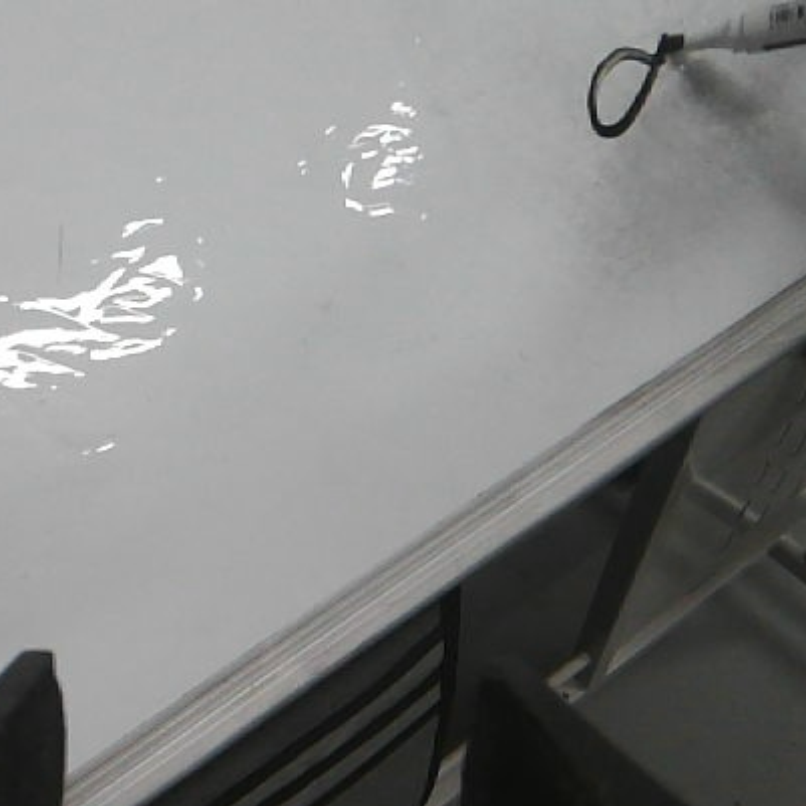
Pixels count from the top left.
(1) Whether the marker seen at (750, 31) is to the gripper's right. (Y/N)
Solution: Y
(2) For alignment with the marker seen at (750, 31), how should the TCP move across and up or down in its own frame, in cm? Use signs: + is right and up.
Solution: [17.3, 8.4]
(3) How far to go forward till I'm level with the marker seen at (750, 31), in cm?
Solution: 27.9
